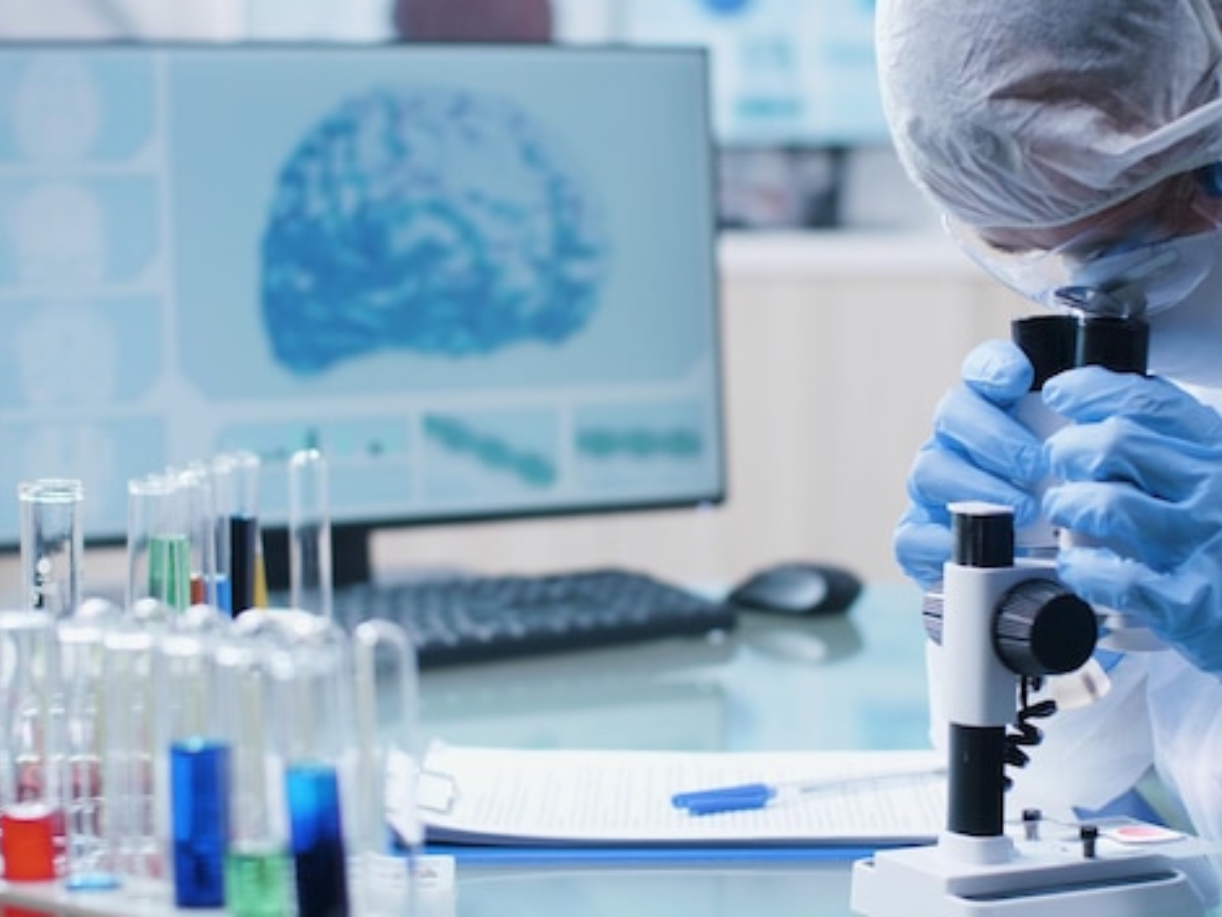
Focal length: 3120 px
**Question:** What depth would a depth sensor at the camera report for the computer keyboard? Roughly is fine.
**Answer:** Roughly 2.0 m.

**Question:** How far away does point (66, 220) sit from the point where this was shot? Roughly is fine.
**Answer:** That's 2.0 m.

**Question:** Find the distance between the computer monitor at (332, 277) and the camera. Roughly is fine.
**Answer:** It's roughly 2.1 m from the lens.

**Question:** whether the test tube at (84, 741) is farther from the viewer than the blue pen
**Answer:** no

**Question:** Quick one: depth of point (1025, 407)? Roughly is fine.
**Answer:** Somewhere near 1.5 m.

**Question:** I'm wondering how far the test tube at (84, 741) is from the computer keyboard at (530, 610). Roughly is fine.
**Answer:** Somewhere around 0.8 m.

